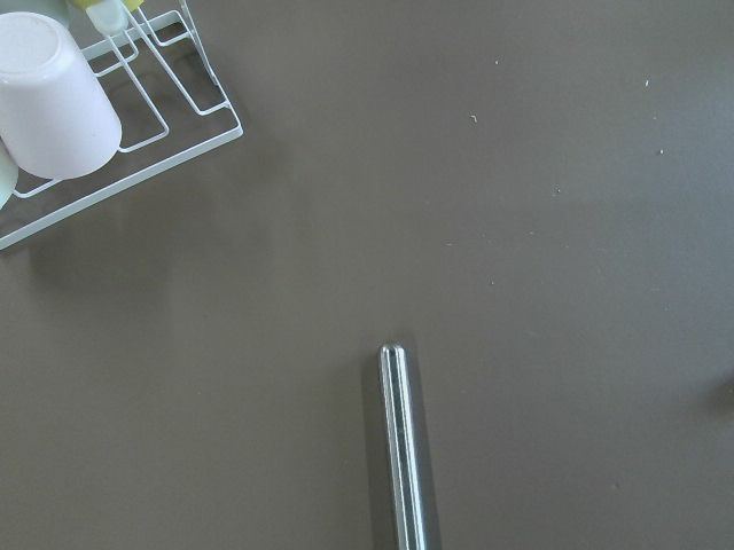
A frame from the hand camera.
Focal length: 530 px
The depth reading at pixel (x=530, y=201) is 18.8 inches.
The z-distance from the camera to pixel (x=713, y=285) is 18.5 inches.
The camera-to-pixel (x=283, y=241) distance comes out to 17.9 inches.
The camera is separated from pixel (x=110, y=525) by 15.6 inches.
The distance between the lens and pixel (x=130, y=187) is 17.9 inches.
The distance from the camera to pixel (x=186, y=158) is 18.2 inches.
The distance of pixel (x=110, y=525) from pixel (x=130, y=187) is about 10.6 inches.
